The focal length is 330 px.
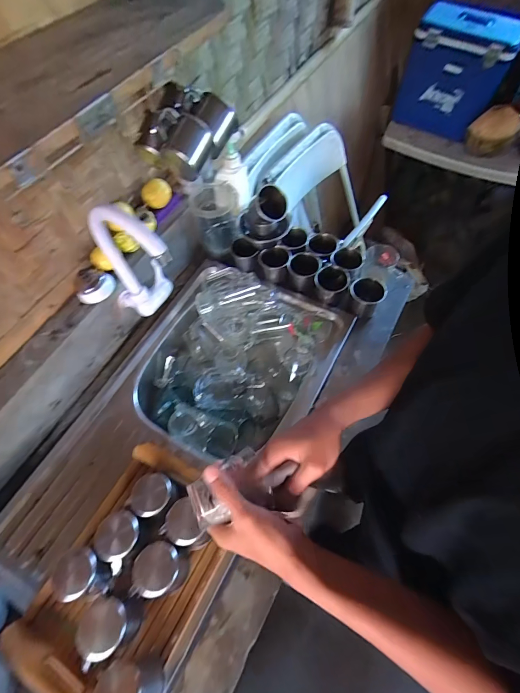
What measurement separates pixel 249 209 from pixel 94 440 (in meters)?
0.582

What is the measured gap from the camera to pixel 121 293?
27.35 inches

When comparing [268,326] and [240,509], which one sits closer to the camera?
[240,509]

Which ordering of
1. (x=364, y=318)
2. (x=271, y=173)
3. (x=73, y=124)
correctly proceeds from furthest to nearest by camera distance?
1. (x=271, y=173)
2. (x=364, y=318)
3. (x=73, y=124)

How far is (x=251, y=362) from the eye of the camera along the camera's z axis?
81.4 cm

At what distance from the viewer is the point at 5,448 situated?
593 millimetres

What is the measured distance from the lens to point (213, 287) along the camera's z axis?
2.370ft

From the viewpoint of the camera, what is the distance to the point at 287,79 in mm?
1092

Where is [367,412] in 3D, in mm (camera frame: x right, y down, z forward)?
(139, 86, 423)

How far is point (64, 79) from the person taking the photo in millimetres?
453

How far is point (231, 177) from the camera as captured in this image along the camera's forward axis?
74.6cm

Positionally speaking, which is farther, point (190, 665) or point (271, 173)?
point (271, 173)

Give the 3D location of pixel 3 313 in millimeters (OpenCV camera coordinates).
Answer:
(-453, -58, 597)

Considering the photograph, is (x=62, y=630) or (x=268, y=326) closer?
(x=62, y=630)

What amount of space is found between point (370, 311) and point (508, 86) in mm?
1332

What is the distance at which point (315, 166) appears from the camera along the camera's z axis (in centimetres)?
110.6

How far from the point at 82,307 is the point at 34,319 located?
0.089 meters

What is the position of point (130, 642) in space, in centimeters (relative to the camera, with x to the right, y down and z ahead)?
(-18.7, 42.8, 46.0)

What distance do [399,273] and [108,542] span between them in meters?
0.726

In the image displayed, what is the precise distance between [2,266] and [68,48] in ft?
1.100

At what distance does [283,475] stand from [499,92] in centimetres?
174.9

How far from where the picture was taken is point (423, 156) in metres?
1.519

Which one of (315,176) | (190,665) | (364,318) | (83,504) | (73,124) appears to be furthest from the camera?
(315,176)
